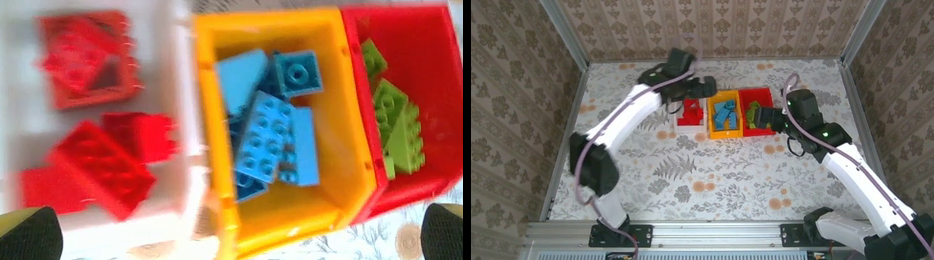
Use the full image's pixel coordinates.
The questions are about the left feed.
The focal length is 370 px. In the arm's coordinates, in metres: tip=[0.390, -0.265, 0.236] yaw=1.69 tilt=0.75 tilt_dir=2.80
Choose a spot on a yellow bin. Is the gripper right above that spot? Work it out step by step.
Yellow bin: at (268, 20)
Going straight down, the gripper lands at: (142, 188)
Error right in the image ≈ 0.077 m
Error up in the image ≈ 0.115 m
Image right, in the arm's axes = (cos(yaw), sin(yaw)) = (cos(1.69), sin(1.69)) = (-0.119, 0.993)
Image up, in the arm's axes = (-sin(yaw), cos(yaw)) = (-0.993, -0.119)
Move = error right × image right + error up × image up = 0.077 × (-0.119, 0.993) + 0.115 × (-0.993, -0.119) = (-0.123, 0.063) m
New position = tip + move = (0.390, -0.265) + (-0.123, 0.063) = (0.267, -0.202) m
Length of the move = √((-0.123)² + 0.063²) = 0.138 m
Lined up (within 0.02 m)? 0.138 ≥ 0.02, so no
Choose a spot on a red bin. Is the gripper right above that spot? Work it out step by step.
Red bin: at (411, 20)
Going straight down, the gripper lands at: (142, 188)
Error right in the image ≈ 0.225 m
Error up in the image ≈ 0.139 m
Image right, in the arm's axes = (cos(yaw), sin(yaw)) = (cos(1.69), sin(1.69)) = (-0.119, 0.993)
Image up, in the arm's axes = (-sin(yaw), cos(yaw)) = (-0.993, -0.119)
Move = error right × image right + error up × image up = 0.225 × (-0.119, 0.993) + 0.139 × (-0.993, -0.119) = (-0.165, 0.207) m
New position = tip + move = (0.390, -0.265) + (-0.165, 0.207) = (0.225, -0.058) m
Length of the move = √((-0.165)² + 0.207²) = 0.265 m
Lined up (within 0.02 m)? 0.265 ≥ 0.02, so no
